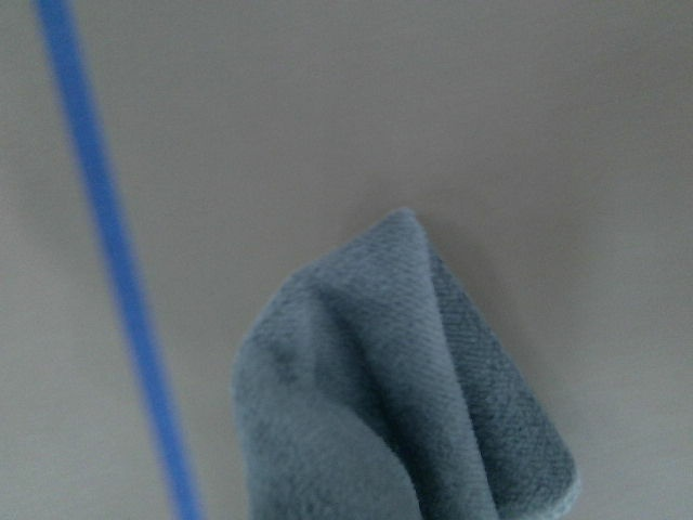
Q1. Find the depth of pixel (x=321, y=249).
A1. 6.1 in

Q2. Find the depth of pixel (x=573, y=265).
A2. 6.0 in

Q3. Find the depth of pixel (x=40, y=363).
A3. 7.0 in

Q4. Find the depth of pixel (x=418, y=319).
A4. 5.7 in

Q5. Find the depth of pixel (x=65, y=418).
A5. 7.2 in

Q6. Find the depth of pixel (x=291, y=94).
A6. 5.7 in

